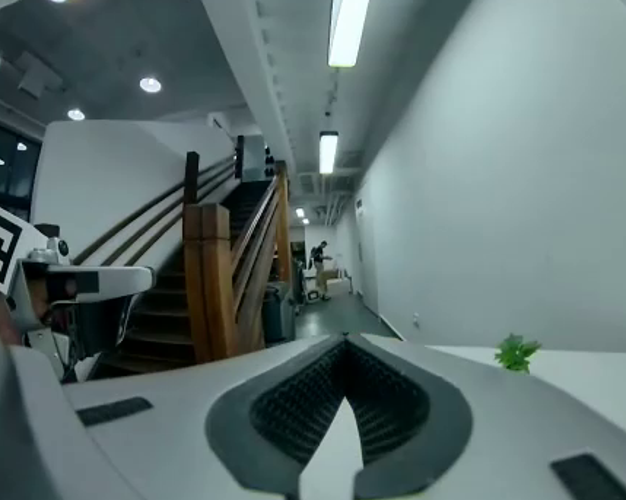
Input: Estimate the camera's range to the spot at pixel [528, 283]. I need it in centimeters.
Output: 59.5 centimetres
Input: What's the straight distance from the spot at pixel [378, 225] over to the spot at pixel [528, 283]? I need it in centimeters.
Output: 220.9 centimetres
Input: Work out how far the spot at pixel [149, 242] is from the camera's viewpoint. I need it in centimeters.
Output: 231.7 centimetres
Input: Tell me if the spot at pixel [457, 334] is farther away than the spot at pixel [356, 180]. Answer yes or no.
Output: No
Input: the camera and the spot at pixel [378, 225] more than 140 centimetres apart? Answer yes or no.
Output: Yes
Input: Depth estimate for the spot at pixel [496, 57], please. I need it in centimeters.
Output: 51.5 centimetres
